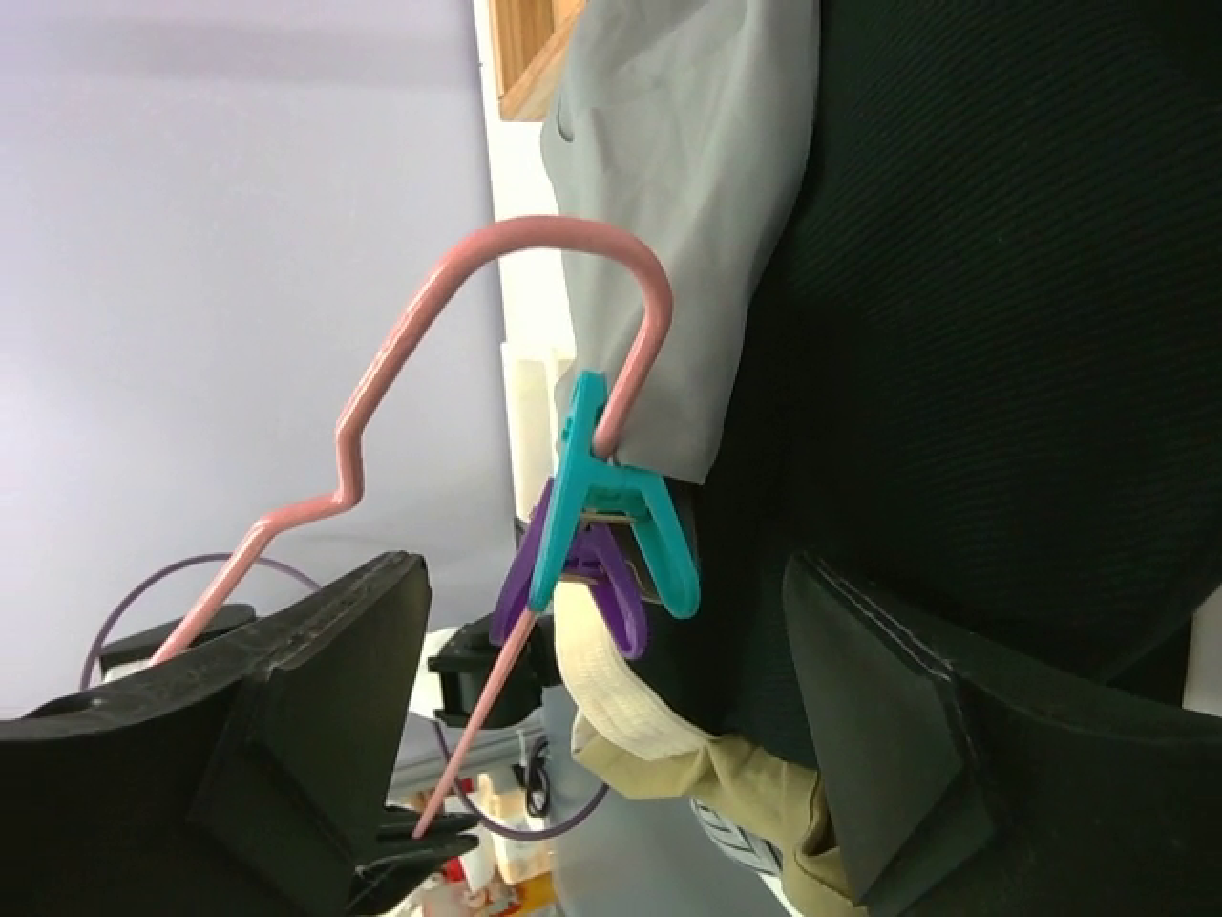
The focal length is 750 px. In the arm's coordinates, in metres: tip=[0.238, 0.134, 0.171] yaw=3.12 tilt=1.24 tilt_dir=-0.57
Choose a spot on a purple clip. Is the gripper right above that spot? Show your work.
Purple clip: pixel (617, 600)
Spot straight below the gripper: (724, 527)
Error right in the image ≈ 0.004 m
Error up in the image ≈ -0.010 m
Image right, in the arm's axes = (cos(yaw), sin(yaw)) = (cos(3.12), sin(3.12)) = (-1.000, 0.022)
Image up, in the arm's axes = (-sin(yaw), cos(yaw)) = (-0.022, -1.000)
Move = error right * image right + error up * image up = 0.004 * (-1.000, 0.022) + (-0.010) * (-0.022, -1.000) = (-0.004, 0.010) m
Goal = tip + move = (0.238, 0.134) + (-0.004, 0.010) = (0.234, 0.144) m
Distance to move = sqrt((-0.004)^2 + 0.010^2) = 0.011 m
Lined up (within 0.02 m)? 0.011 < 0.02, so yes
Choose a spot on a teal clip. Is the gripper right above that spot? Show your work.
Teal clip: pixel (615, 501)
Spot straight below the gripper: (724, 527)
Error right in the image ≈ 0.011 m, after correcting for the viewing angle (in raw pixels, the point is left of the landing spot)
Error up in the image ≈ 0.014 m
Image right, in the arm's axes = (cos(yaw), sin(yaw)) = (cos(3.12), sin(3.12)) = (-1.000, 0.022)
Image up, in the arm's axes = (-sin(yaw), cos(yaw)) = (-0.022, -1.000)
Move = error right * image right + error up * image up = 0.011 * (-1.000, 0.022) + 0.014 * (-0.022, -1.000) = (-0.011, -0.014) m
Goal = tip + move = (0.238, 0.134) + (-0.011, -0.014) = (0.227, 0.120) m
Distance to move = sqrt((-0.011)^2 + (-0.014)^2) = 0.018 m
Lined up (within 0.02 m)? 0.018 < 0.02, so yes
